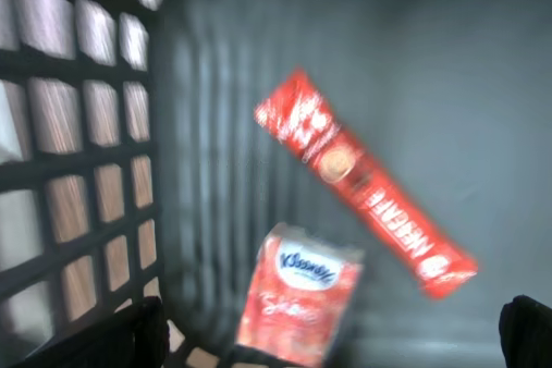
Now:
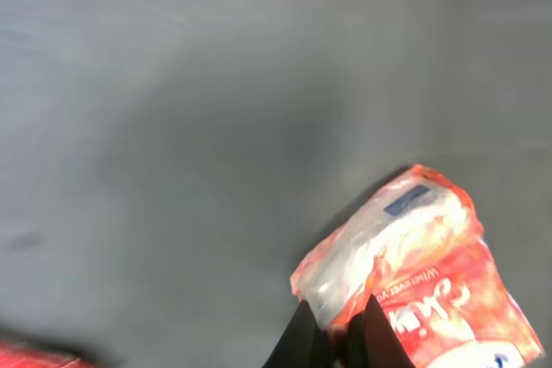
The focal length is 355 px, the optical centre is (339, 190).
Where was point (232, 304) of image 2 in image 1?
[544, 243]
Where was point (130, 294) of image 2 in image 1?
[504, 229]
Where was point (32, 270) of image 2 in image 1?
[474, 211]
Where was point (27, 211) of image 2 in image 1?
[484, 186]
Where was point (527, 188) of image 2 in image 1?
out of view
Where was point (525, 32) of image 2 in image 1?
out of view
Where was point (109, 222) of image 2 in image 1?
[509, 195]
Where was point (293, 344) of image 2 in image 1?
on the gripper
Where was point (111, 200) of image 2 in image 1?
[514, 186]
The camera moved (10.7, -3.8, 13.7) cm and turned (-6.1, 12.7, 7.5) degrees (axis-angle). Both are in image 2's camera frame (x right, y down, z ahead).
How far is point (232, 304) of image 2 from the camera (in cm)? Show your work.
Match in image 1: (544, 243)
Lens distortion: small
Corrected for the turn = (544, 243) rotated by (6.1, -12.7, -7.5) degrees = (451, 182)
Parallax in x = 451 − 232 = 219 px
Pixels from centre = 451 − 339 = 112 px
Depth = (focal length × move right − pixels from centre × move ahead) / parallax = (355 × 10.7 − 112 × 13.7) / 219 = (3798.5 − 1534.4) / 219 = 2264.1 / 219 = 10.3 cm
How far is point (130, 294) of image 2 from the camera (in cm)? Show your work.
Match in image 1: (504, 229)
Lens distortion: small
Corrected for the turn = (504, 229) rotated by (6.1, -12.7, -7.5) degrees = (417, 174)
Parallax in x = 417 − 130 = 287 px
Pixels from centre = 417 − 339 = 78 px
Depth = (focal length × move right − pixels from centre × move ahead) / parallax = (355 × 10.7 − 78 × 13.7) / 287 = (3798.5 − 1068.6) / 287 = 2729.9 / 287 = 9.5 cm
